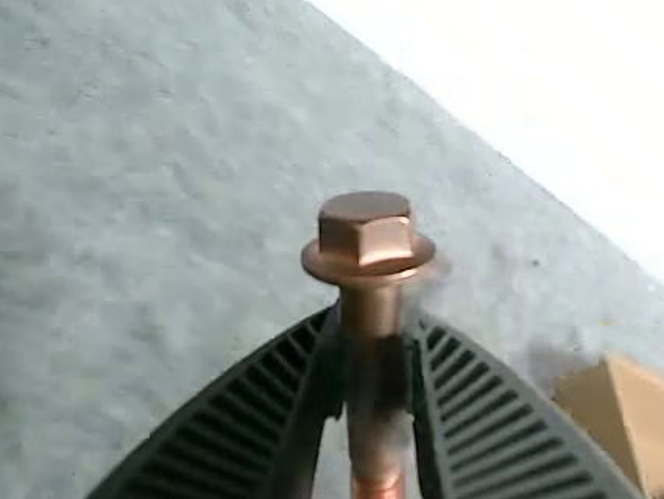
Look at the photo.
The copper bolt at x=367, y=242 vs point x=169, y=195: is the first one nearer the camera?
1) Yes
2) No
1) Yes
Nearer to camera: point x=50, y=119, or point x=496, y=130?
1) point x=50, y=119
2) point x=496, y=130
1) point x=50, y=119
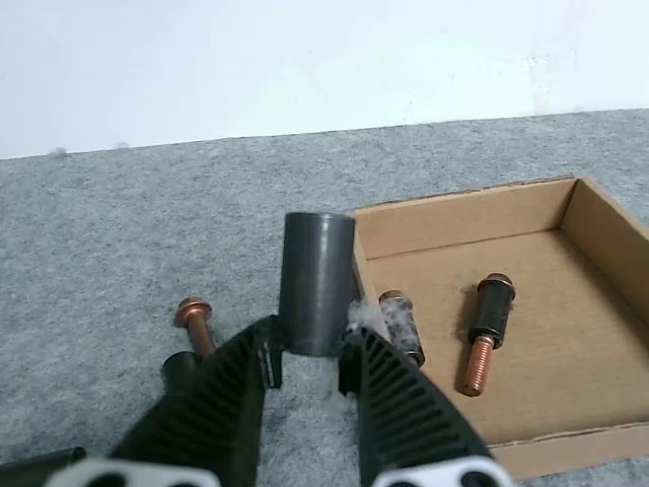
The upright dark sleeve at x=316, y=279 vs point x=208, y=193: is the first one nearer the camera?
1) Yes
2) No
1) Yes
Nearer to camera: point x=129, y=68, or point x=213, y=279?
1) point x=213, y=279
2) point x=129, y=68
1) point x=213, y=279
